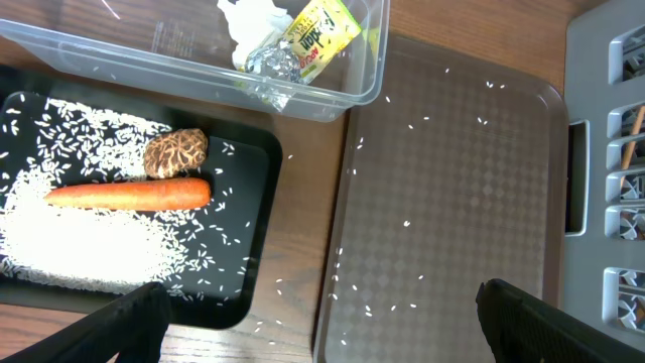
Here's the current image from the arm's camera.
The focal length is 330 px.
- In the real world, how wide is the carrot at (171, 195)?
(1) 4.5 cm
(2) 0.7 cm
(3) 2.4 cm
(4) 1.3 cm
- (3) 2.4 cm
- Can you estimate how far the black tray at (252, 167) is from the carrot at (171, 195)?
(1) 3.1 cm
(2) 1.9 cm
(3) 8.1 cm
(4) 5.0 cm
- (3) 8.1 cm
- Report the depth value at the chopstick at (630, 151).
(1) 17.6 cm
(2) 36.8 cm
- (2) 36.8 cm
